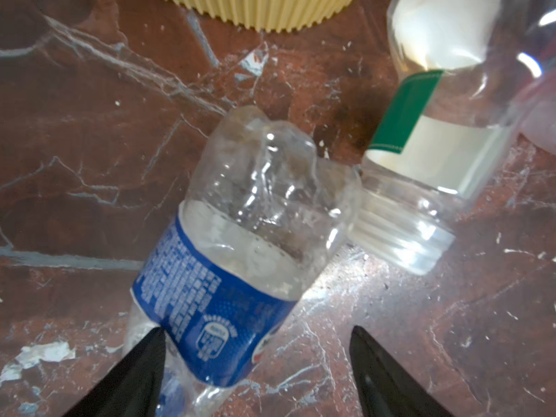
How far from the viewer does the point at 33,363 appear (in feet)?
0.393

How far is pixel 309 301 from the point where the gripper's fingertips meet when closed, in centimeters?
4.7

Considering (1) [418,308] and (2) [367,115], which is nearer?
(2) [367,115]

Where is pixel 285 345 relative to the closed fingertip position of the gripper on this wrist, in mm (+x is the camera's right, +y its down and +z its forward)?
(13, 24, 42)

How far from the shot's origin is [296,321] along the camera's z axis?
13.4cm

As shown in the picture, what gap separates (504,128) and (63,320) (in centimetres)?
21.0

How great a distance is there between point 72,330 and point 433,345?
0.207 m

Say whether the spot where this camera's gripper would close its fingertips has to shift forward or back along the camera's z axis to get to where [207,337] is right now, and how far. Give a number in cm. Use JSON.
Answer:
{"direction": "back", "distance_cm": 1.7}

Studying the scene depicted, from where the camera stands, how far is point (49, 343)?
0.119 m

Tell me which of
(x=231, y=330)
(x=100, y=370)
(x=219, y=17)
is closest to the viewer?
(x=231, y=330)

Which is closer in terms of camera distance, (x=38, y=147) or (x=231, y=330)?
(x=231, y=330)

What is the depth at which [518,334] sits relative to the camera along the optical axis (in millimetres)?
152

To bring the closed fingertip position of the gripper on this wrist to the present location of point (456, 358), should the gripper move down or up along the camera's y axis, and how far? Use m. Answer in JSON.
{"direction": "down", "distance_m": 0.034}

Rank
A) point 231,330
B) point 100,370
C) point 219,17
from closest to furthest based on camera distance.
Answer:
point 231,330 → point 219,17 → point 100,370

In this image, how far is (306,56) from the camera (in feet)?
0.357

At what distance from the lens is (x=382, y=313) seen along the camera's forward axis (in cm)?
13.9

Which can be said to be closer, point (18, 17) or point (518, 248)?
point (18, 17)

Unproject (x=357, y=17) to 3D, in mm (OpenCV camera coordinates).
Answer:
(35, -80, 108)

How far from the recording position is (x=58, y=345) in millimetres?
120

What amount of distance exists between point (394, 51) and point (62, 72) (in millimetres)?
150

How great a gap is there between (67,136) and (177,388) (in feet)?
0.375

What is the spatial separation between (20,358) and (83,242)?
0.253 ft

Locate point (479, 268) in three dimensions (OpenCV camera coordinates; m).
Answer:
(0.111, 0.031, 0.141)

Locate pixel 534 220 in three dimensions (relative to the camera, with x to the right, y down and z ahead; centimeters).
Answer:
(13.7, 0.6, 13.9)

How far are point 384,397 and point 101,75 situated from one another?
159mm

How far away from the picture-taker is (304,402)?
145 millimetres

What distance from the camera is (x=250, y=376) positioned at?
0.137 m
